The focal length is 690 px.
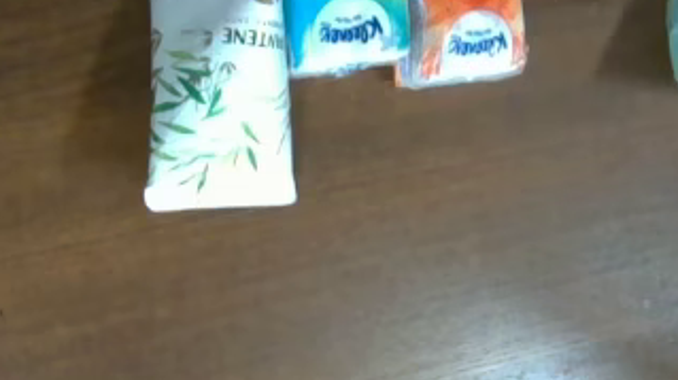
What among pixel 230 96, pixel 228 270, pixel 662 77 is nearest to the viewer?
pixel 230 96

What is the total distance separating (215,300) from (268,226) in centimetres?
4.1

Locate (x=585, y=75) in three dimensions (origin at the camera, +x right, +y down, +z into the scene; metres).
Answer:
(0.120, -0.056, 0.365)

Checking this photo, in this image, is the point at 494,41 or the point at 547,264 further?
the point at 547,264

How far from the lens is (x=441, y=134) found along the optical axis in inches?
13.36

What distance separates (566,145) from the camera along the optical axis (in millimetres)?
362

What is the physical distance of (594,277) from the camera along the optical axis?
0.370 m

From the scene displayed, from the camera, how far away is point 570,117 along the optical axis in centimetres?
36.3

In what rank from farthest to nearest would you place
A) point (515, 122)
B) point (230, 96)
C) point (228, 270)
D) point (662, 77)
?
1. point (662, 77)
2. point (515, 122)
3. point (228, 270)
4. point (230, 96)

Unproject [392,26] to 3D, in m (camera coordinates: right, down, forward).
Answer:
(0.021, -0.067, 0.297)

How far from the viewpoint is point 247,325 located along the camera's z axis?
30.9cm

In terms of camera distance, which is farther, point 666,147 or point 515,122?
point 666,147

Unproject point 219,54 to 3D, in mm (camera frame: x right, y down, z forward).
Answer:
(-46, -51, 263)

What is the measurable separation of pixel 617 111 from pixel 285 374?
213 millimetres

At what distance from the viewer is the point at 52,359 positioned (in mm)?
280

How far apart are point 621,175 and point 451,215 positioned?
0.097 meters

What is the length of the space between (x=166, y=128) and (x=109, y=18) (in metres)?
0.063

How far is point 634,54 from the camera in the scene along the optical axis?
1.226 ft

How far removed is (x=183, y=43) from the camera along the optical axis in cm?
26.8

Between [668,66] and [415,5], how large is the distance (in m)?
0.157

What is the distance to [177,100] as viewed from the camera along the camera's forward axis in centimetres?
26.2

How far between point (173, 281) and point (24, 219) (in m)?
0.069

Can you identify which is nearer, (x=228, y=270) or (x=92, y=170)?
(x=92, y=170)
